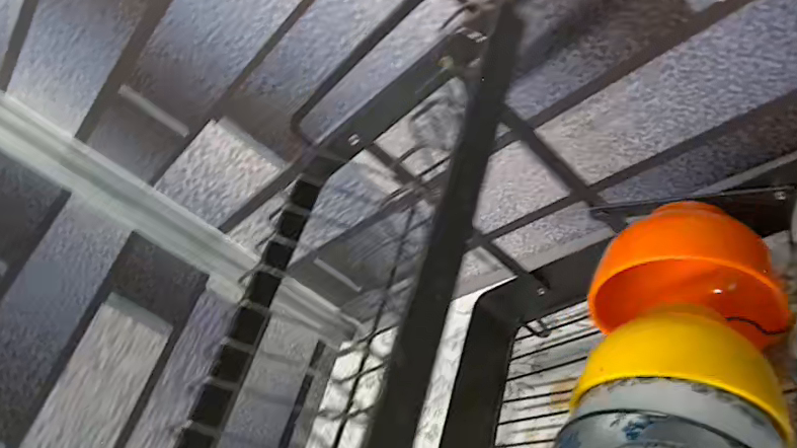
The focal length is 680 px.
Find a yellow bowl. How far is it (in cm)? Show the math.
Location: (681, 344)
Opposite edges: (594, 350), (779, 383)
Size in pixels = sqrt((779 - 594)^2 + (383 - 350)^2) = 188 px
Actual size ≈ 8.8 cm
Distance from the camera = focal length * actual size / size in pixels = 680 * 8.8 / 188 = 31.8 cm
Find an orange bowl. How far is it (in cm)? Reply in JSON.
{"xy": [687, 255], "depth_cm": 35.5}
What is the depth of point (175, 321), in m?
0.816
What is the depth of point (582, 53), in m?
0.501
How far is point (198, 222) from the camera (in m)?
0.832
